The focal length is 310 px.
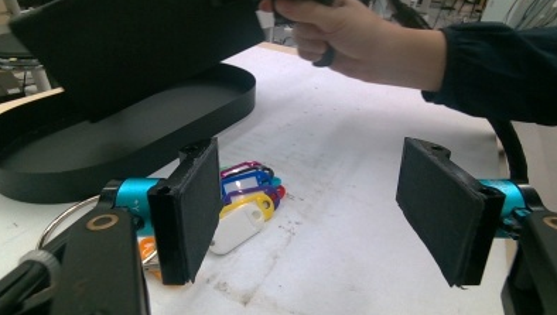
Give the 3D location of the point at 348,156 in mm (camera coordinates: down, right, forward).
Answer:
(-2, 73, 318)

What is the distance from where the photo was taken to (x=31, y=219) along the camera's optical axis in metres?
0.224

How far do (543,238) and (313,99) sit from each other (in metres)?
0.388

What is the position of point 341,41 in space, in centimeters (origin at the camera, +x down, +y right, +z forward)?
(-11.7, 6.3, 30.7)

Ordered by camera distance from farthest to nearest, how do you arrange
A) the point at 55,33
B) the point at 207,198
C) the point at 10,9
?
the point at 10,9
the point at 55,33
the point at 207,198

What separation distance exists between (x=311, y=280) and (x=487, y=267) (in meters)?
0.125

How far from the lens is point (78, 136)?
319 mm

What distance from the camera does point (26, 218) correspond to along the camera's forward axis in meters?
0.224

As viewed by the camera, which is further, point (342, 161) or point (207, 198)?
point (342, 161)

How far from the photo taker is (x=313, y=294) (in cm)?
18.7

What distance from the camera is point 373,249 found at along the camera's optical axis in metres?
0.219

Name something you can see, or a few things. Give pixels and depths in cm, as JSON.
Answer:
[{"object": "tags", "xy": [248, 192], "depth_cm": 24.0}]

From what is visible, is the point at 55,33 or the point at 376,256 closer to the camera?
the point at 376,256

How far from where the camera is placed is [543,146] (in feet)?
6.545

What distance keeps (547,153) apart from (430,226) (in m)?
2.478

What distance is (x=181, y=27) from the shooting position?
0.277 meters

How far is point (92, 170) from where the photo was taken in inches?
9.16

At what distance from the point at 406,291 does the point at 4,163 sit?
346 millimetres
